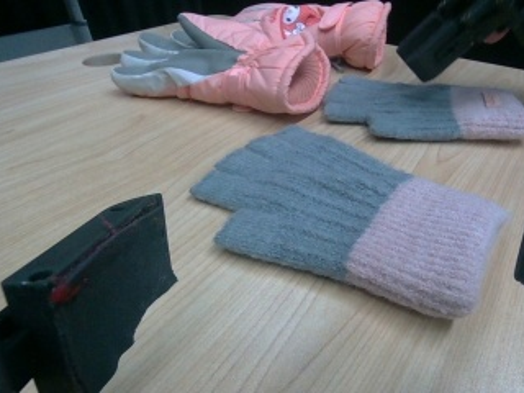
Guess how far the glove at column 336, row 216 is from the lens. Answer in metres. 0.176
